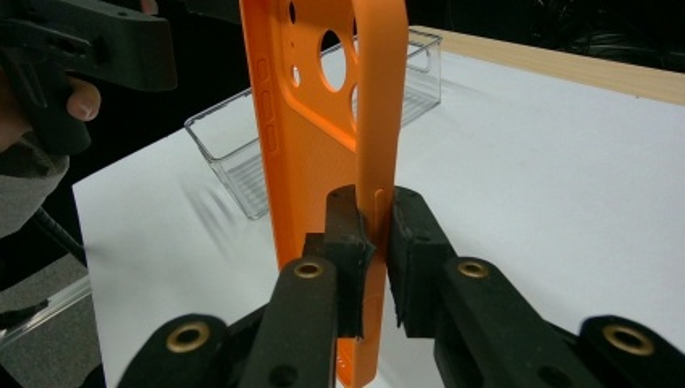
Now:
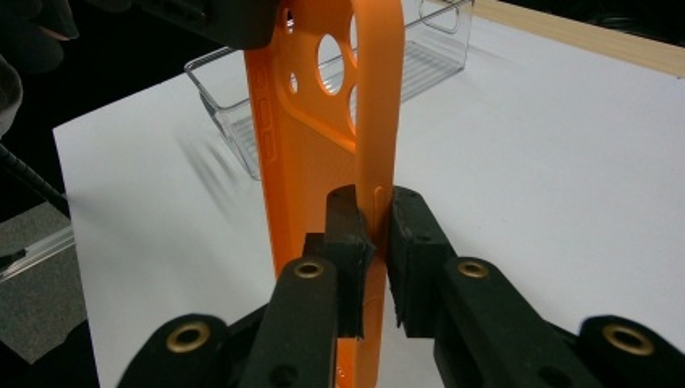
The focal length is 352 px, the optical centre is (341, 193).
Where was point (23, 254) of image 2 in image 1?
[46, 304]
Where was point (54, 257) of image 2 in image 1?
[74, 306]
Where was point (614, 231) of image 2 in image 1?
[579, 245]
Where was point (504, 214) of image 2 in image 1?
[478, 236]
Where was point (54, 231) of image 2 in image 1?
[74, 281]
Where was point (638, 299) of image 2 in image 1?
[602, 308]
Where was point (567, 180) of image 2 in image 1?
[536, 199]
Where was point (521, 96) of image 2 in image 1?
[492, 124]
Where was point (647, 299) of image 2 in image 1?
[609, 307]
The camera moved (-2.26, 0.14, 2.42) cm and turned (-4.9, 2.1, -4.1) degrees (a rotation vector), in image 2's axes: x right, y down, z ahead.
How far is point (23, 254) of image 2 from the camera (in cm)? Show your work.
Match in image 1: (46, 304)
Lens distortion: small
Corrected for the turn = (46, 304) rotated by (4.9, -2.1, 4.1) degrees = (24, 253)
Shift in x = 24 - 23 = 1 px, too small to triangulate
Depth by eye ~ 125.1 cm
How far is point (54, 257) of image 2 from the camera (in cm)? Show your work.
Match in image 1: (74, 306)
Lens distortion: small
Corrected for the turn = (74, 306) rotated by (4.9, -2.1, 4.1) degrees = (53, 257)
Shift in x = 53 - 54 = -1 px, too small to triangulate
Depth by eye ~ 122.2 cm
